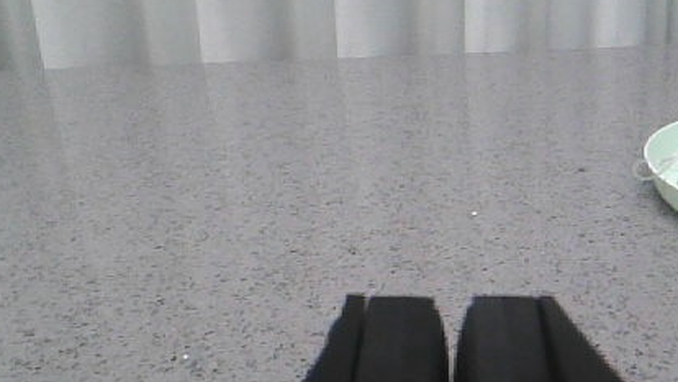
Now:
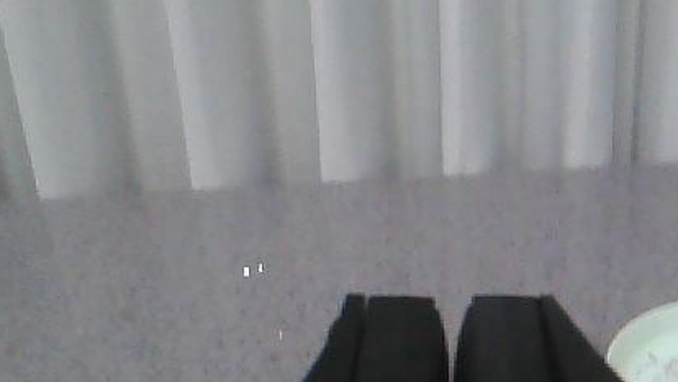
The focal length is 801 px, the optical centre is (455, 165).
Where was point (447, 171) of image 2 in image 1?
[470, 49]
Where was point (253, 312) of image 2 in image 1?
[260, 141]
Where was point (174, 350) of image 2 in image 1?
[174, 165]
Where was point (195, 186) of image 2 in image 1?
[205, 59]
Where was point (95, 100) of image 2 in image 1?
out of view
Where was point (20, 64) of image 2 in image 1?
out of view
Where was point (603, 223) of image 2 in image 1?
[636, 83]
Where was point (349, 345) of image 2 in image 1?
on the gripper
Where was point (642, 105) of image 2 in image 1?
out of view
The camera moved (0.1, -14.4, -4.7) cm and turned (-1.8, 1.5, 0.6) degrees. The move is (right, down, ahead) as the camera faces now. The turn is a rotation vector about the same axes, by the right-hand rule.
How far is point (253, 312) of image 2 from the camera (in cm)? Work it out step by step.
Match in image 1: (260, 141)
Lens distortion: small
Corrected for the turn = (260, 141) rotated by (1.8, -1.5, -0.6) degrees = (237, 118)
Parallax in y = 118 - 312 = -194 px
Pixels from centre = 118 - 165 = -47 px
Depth = (focal length * move down - pixels from centre * move ahead) / parallax = (801 * (-14.4) - (-47) * (-4.7)) / (-194) = (-11534.4 - 220.9) / (-194) = -11755.3 / (-194) = 60.6 cm
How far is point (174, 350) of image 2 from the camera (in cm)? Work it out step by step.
Match in image 1: (174, 165)
Lens distortion: small
Corrected for the turn = (174, 165) rotated by (1.8, -1.5, -0.6) degrees = (150, 143)
Parallax in y = 143 - 350 = -207 px
Pixels from centre = 143 - 165 = -22 px
Depth = (focal length * move down - pixels from centre * move ahead) / parallax = (801 * (-14.4) - (-22) * (-4.7)) / (-207) = (-11534.4 - 103.4) / (-207) = -11637.8 / (-207) = 56.2 cm
